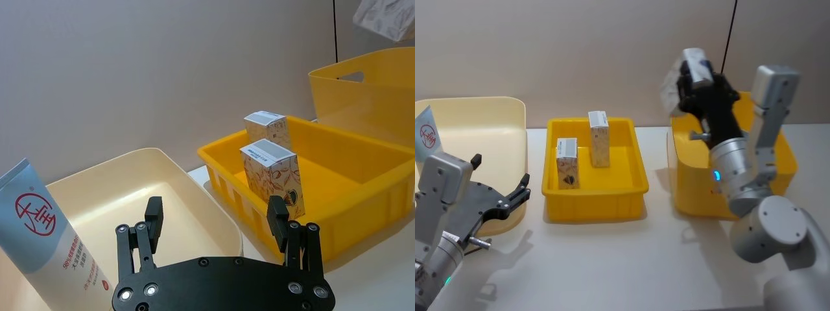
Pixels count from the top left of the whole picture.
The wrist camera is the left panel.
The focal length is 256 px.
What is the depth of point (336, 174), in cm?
37.1
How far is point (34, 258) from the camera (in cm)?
18.2
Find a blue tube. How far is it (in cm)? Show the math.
Location: (45, 237)
Opposite edges: (17, 268), (73, 230)
Size in pixels = √((73 − 17)² + (268 − 230)²) = 68 px
Real size ≈ 5.2 cm
Depth = focal length × real size / size in pixels = 256 × 5.2 / 68 = 19.6 cm
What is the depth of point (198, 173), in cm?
50.3
